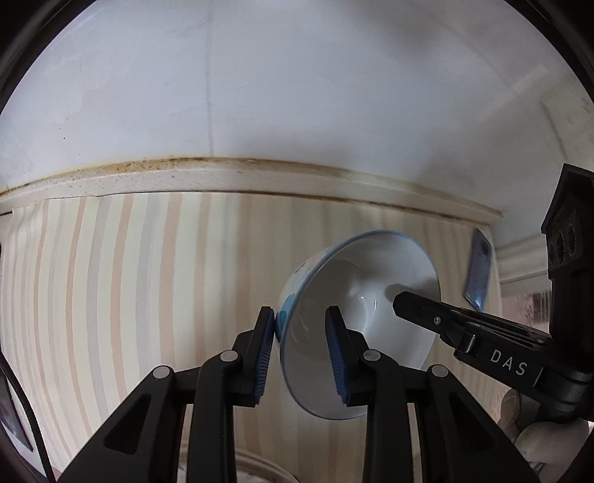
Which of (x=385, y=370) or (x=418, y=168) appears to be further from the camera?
(x=418, y=168)

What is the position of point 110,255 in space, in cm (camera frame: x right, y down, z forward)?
(-22.1, 0.5, 20.0)

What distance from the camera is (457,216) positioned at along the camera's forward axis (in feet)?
1.189

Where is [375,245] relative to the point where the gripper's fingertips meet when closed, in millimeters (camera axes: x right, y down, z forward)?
(50, -38, 11)

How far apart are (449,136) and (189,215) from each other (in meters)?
0.306

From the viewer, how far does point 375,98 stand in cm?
15.6

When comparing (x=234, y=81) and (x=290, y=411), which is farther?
(x=290, y=411)

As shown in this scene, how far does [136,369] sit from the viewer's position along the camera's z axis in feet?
0.594

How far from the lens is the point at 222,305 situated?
0.227 metres

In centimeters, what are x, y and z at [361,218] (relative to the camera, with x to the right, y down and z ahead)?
(8.5, -4.4, 29.6)

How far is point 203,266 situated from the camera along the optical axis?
23.0 centimetres

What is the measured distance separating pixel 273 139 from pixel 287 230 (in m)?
0.104

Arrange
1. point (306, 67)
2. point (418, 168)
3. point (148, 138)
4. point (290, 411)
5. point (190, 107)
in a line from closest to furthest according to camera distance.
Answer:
point (306, 67)
point (190, 107)
point (148, 138)
point (290, 411)
point (418, 168)

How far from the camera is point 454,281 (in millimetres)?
325

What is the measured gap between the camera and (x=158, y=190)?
0.769 ft

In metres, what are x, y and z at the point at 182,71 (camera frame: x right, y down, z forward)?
(-0.089, -0.138, 0.117)

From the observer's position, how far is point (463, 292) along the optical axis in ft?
1.074

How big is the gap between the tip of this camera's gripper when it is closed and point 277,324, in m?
0.027

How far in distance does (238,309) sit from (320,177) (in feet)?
0.583

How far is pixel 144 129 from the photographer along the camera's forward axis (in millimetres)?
169

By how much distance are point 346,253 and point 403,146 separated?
16.5 cm

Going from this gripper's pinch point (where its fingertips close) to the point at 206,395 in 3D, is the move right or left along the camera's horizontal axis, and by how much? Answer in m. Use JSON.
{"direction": "left", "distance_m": 0.026}

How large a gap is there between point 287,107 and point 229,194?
125 millimetres

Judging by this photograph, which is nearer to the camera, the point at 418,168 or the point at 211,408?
the point at 211,408

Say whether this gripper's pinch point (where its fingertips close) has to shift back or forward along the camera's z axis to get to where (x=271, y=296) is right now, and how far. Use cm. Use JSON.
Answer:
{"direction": "forward", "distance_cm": 11.2}

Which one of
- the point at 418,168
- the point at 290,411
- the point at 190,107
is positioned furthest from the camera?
the point at 418,168

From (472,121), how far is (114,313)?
1.444 ft
